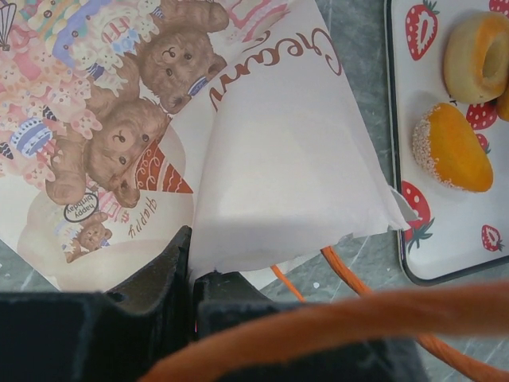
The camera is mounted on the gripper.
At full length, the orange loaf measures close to 99 millimetres.
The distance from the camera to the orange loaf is 344 millimetres.
